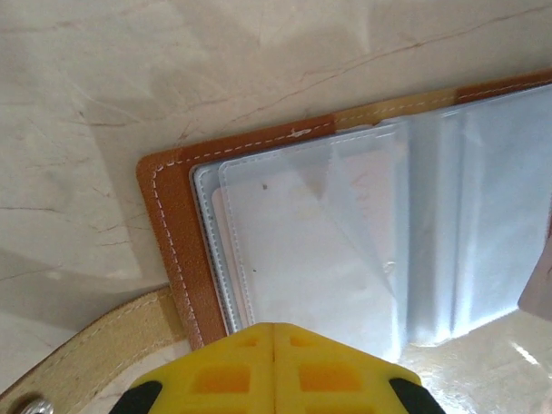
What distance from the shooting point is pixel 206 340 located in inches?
4.54

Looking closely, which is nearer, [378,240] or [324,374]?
[324,374]

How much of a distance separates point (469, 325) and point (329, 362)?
10.4 centimetres

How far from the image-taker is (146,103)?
0.297ft

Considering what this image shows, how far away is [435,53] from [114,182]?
0.344 ft

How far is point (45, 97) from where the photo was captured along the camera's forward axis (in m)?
0.083

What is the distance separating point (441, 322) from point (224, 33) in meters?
0.129

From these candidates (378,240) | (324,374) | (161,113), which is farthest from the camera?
(378,240)

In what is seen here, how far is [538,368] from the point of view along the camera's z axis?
0.208 metres

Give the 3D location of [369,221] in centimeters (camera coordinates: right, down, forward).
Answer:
(3.0, 0.5, 11.5)

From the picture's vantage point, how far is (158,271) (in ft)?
0.352

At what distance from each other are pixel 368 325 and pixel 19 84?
12.7 centimetres

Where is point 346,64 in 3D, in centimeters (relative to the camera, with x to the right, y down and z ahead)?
(2.1, -4.2, 10.5)

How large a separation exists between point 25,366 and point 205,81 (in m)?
0.098

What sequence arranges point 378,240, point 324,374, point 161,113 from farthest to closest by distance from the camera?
point 378,240 → point 161,113 → point 324,374

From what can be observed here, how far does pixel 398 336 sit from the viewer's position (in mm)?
137

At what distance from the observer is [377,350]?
0.136 meters

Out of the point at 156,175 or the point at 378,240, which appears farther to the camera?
the point at 378,240

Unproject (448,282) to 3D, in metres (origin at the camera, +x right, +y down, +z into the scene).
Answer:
(0.065, 0.028, 0.134)

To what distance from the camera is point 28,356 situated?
0.337 ft

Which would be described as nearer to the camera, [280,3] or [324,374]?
[324,374]

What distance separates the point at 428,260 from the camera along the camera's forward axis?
128 mm

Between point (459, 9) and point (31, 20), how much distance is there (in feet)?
0.387
